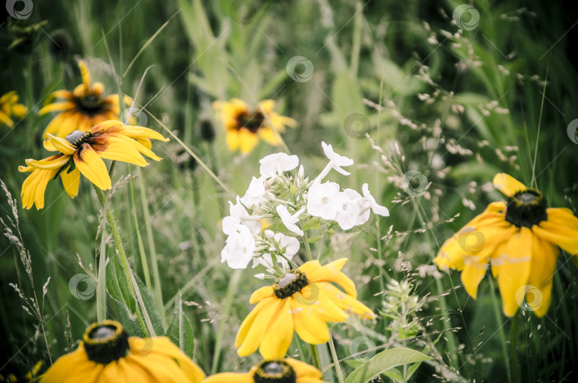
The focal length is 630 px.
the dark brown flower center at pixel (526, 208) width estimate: 2.1 centimeters
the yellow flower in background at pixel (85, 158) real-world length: 8.1 centimeters
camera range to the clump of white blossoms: 34.7 centimeters
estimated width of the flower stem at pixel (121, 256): 0.4 centimeters
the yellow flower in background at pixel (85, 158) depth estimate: 35.0 centimeters
